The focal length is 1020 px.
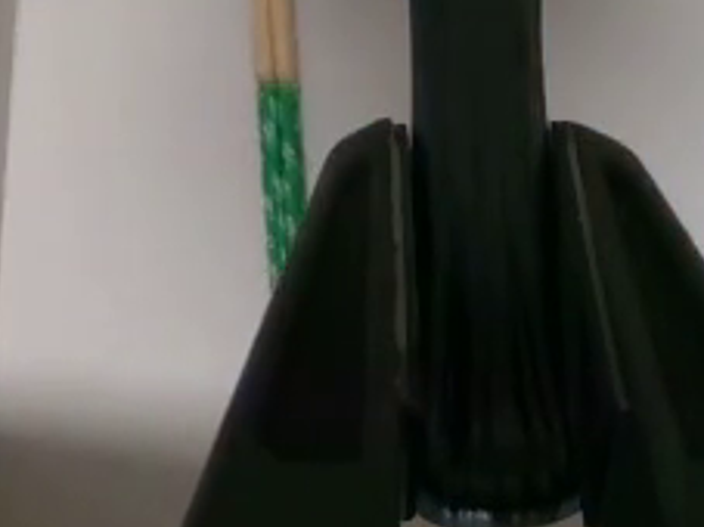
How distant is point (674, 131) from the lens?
1.023ft

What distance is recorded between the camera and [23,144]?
1.180ft

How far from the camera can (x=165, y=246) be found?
35.7cm

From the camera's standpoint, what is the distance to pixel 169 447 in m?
0.362

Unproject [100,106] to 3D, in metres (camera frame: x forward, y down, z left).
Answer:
(0.356, -0.055, 0.087)

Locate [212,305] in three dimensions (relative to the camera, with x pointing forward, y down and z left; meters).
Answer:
(0.355, 0.014, 0.047)

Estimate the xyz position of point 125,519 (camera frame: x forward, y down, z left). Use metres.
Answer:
(0.367, 0.088, 0.078)

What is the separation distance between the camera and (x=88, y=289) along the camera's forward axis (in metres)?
0.362

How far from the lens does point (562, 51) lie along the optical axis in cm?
31.8

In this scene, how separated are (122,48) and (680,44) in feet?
0.617

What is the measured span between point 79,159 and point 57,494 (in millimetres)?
118

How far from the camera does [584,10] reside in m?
0.314

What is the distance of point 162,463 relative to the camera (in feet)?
1.189

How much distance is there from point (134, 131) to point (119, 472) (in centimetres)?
11.9

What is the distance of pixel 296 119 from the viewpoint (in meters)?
0.341

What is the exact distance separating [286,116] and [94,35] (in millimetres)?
75
